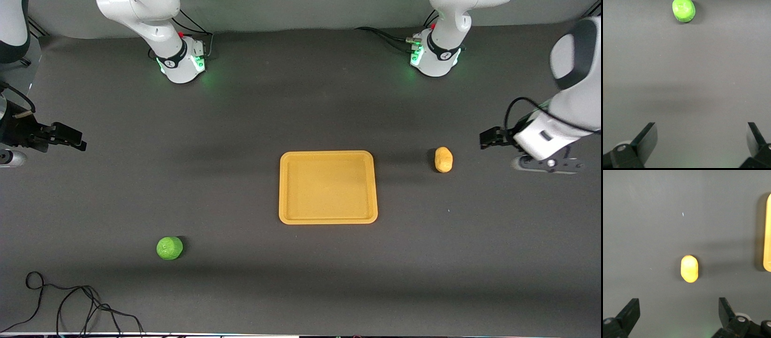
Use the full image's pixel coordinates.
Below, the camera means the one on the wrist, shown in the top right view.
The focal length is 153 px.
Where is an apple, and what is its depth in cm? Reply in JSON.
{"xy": [684, 8], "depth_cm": 45.6}
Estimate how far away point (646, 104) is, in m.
0.595
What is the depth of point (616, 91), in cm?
58.7
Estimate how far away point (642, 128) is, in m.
0.615
